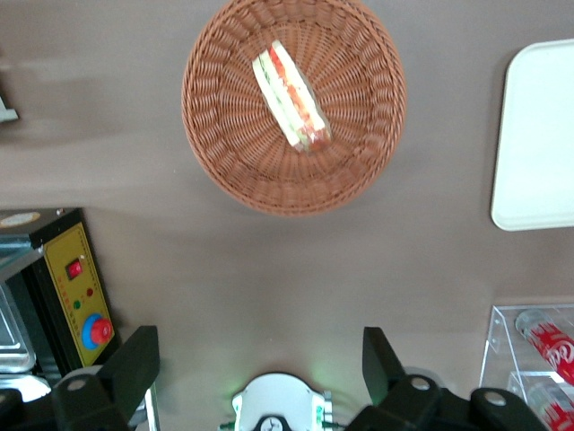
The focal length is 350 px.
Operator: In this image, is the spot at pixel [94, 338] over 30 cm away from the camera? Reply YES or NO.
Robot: YES
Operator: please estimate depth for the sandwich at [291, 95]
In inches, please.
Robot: I'd say 15.9 in.
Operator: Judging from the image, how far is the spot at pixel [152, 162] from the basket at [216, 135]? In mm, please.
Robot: It comes to 121 mm.
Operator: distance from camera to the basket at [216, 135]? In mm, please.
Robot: It's 504 mm away.
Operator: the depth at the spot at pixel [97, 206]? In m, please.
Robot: That's 0.579 m.
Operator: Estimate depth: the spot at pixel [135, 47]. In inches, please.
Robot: Close to 19.1 in.
